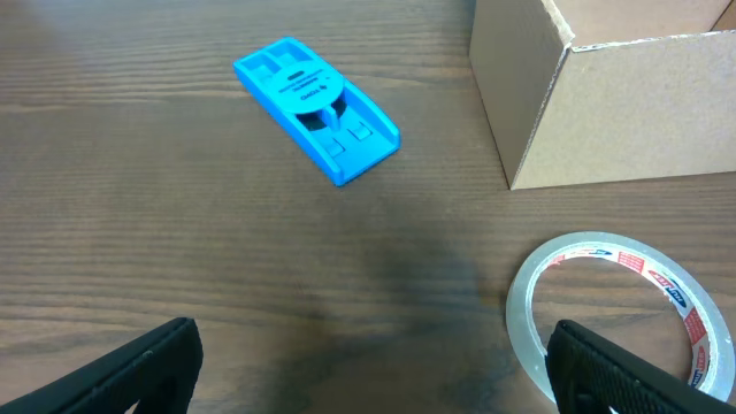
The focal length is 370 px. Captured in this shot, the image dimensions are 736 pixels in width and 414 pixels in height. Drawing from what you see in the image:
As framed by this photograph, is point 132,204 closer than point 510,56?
No

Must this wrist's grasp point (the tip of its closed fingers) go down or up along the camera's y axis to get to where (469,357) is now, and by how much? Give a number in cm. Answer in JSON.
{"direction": "down", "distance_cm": 3.8}

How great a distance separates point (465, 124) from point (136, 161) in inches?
9.24

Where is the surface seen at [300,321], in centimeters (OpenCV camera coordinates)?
(-3.6, 5.9, 19.4)

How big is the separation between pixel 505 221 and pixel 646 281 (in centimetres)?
7.6

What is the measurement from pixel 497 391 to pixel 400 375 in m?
0.044

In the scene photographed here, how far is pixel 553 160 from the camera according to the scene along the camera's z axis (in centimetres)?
20.4

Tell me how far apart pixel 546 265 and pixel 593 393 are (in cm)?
12.0

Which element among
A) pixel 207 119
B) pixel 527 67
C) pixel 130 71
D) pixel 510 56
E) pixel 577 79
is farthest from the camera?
pixel 130 71

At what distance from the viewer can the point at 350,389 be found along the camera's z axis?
0.175 metres

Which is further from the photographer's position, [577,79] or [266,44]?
[266,44]

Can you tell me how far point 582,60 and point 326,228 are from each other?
152 mm

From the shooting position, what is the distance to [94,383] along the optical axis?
0.063 metres

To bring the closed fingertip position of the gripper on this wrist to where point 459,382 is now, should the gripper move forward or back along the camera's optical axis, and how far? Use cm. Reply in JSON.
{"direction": "forward", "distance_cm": 7.8}

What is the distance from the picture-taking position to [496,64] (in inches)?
9.14

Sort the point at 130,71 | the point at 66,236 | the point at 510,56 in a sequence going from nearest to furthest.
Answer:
the point at 510,56 → the point at 66,236 → the point at 130,71

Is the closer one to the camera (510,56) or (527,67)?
(527,67)

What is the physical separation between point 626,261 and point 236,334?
20.6 cm

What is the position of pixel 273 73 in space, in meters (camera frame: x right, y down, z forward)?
(-0.072, -0.100, 0.276)

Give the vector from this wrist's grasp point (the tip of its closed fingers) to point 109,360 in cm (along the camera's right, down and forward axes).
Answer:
(-4.9, -0.4, -2.5)

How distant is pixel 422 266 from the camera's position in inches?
8.09

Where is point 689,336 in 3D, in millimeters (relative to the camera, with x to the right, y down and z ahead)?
(150, 61, 174)

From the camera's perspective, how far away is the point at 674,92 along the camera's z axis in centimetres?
16.8

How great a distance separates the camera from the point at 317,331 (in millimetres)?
190

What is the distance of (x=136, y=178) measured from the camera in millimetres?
256

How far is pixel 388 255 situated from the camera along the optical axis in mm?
211

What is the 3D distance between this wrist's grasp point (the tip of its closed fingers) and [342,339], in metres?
0.099
